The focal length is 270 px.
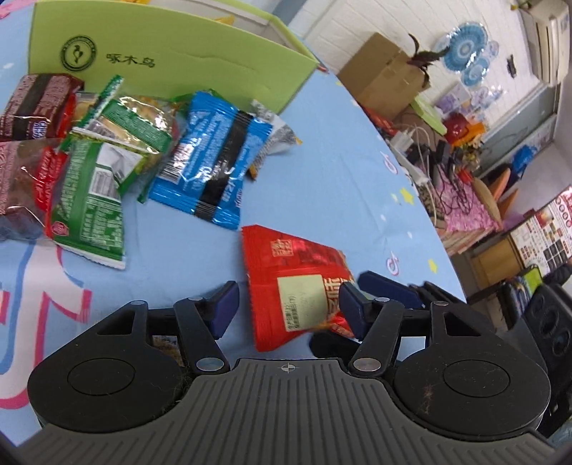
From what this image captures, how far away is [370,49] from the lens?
0.77m

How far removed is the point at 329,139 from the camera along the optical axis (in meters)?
0.36

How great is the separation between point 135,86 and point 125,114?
0.08m

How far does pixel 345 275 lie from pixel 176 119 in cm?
18.1

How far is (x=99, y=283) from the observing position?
0.12 metres

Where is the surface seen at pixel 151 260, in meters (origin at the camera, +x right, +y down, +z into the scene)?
(-0.086, 0.022, 0.146)

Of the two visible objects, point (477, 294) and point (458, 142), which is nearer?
point (458, 142)

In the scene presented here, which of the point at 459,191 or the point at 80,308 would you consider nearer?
the point at 80,308

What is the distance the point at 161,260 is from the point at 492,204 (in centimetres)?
221.9

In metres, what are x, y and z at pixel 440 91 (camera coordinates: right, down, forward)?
(0.789, -0.706, 1.122)

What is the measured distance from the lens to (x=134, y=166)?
0.14 metres

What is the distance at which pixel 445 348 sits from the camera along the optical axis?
61mm

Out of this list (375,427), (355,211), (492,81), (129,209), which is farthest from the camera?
(492,81)

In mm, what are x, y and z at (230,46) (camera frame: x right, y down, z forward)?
(-54, -158, 194)

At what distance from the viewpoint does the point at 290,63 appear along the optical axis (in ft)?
0.76

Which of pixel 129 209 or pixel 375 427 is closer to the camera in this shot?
pixel 375 427

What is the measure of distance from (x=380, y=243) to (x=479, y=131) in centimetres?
166.4

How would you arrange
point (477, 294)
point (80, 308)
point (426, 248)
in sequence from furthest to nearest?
point (477, 294) > point (426, 248) > point (80, 308)

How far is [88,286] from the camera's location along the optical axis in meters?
0.11

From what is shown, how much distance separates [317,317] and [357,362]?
0.09m

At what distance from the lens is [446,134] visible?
1371mm

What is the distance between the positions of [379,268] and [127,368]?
0.861ft

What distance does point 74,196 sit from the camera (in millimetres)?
108
